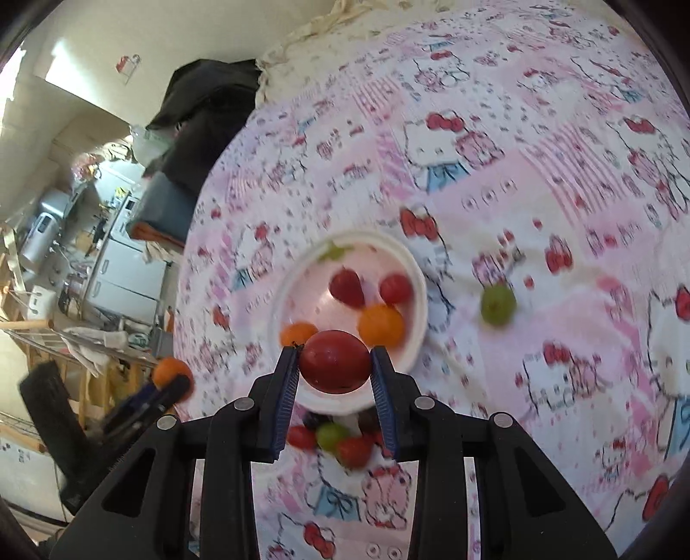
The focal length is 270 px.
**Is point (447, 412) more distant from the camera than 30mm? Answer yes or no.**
Yes.

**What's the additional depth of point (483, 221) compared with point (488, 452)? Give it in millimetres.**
156mm.

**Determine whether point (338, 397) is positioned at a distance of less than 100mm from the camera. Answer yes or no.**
No.

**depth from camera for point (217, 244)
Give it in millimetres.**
468mm.

